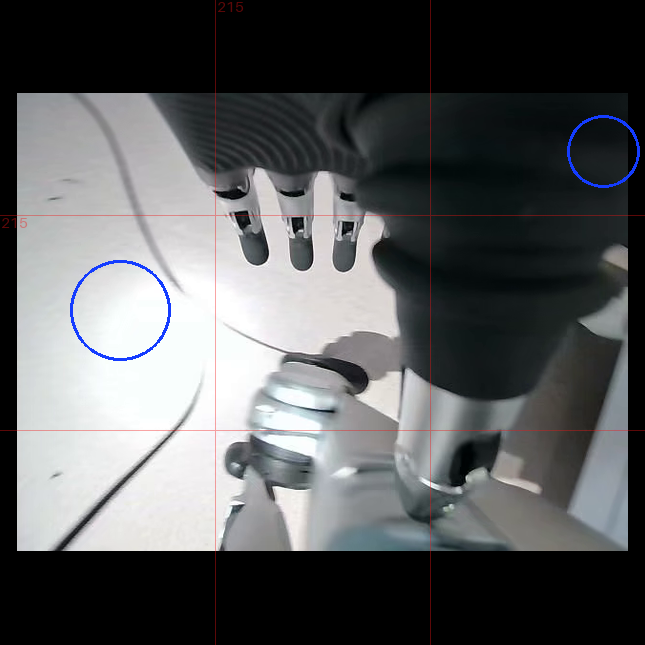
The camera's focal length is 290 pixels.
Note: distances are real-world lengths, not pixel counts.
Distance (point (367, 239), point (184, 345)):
455 millimeters
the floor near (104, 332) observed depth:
564 millimeters
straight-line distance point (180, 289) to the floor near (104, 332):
163 millimeters
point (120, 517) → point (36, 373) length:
320 millimeters
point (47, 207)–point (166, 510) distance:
624 millimeters
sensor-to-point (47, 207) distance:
552 millimeters
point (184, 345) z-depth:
580 millimeters
